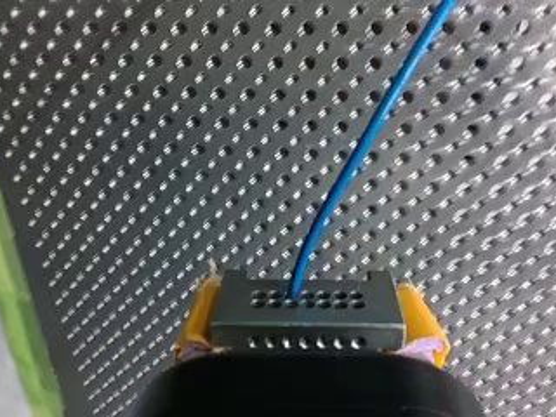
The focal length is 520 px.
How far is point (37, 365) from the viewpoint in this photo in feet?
1.718

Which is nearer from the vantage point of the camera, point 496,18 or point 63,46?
point 496,18

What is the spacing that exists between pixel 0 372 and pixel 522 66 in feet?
1.813

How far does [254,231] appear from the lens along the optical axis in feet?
1.280

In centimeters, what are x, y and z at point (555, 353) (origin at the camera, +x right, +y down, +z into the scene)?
(20.7, 10.8, 38.1)

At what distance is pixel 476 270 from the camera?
0.363 metres

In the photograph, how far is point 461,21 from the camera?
11.48 inches

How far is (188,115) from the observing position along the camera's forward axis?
0.357 m

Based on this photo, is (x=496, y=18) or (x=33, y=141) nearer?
(x=496, y=18)

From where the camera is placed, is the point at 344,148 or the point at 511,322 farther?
the point at 511,322

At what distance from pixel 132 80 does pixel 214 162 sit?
75 millimetres

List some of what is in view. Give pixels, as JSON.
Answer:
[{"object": "dark grey block connector", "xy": [308, 303]}, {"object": "thin blue cable", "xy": [364, 145]}]

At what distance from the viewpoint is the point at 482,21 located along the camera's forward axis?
0.289 metres

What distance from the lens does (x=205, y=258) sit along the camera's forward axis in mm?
413

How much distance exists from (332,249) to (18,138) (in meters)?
0.248

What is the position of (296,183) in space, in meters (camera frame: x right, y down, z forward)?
(0.013, -0.017, 0.363)

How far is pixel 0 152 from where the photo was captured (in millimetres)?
407

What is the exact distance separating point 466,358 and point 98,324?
0.317 metres
